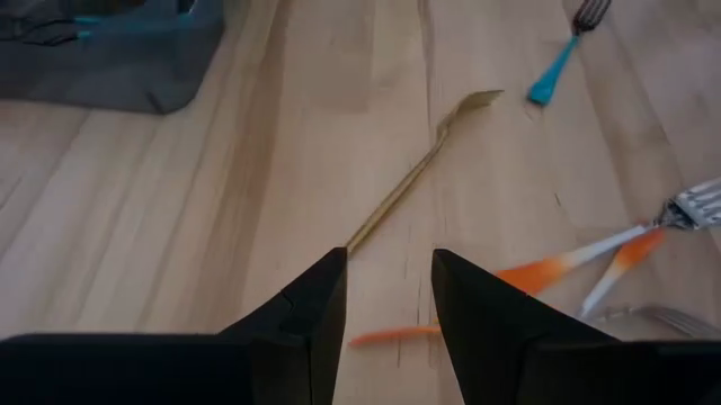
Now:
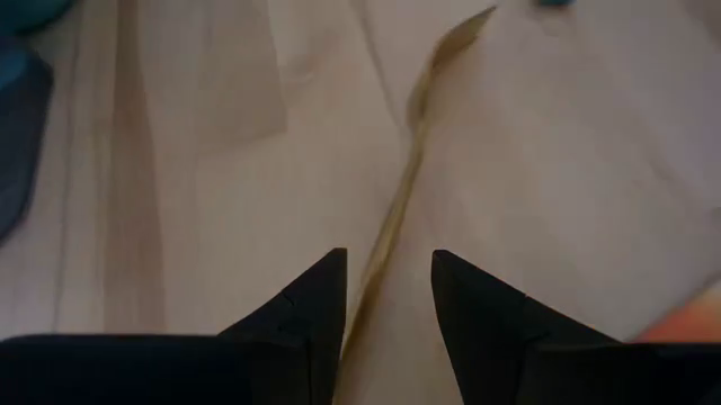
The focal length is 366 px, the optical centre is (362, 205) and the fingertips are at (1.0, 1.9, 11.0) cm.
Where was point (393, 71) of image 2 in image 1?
[436, 104]
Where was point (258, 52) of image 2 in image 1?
[360, 63]
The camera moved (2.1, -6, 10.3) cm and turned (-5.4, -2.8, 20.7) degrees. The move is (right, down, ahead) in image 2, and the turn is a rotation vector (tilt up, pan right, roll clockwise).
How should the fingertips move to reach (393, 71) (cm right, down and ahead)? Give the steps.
In image 1: (436, 104)
Lens distortion: small
Corrected for the turn = (436, 104) rotated by (5.4, 2.8, -20.7) degrees = (409, 41)
Parallax in y = 41 - 71 = -30 px
Pixels from centre = 41 - 205 = -164 px
Depth = (focal length × move down - pixels from centre × move ahead) / parallax = (366 × (-6) - (-164) × 10.3) / (-30) = (-2196 - (-1689.2)) / (-30) = -506.8 / (-30) = 16.9 cm
Right of the camera = (x - centre x) × depth / focal length = (393 - 362) × 16.9 / 366 = 1.4 cm
Down from the camera = (y - centre y) × depth / focal length = (71 - 205) × 16.9 / 366 = -6.2 cm
From the fingertips = (right, down, depth) - fingertips = (1.4, -6.2, 16.9) - (1.0, 1.9, 11.0) = (0.4, -8.1, 5.9) cm
If I closed now, would that point be between the fingertips? no
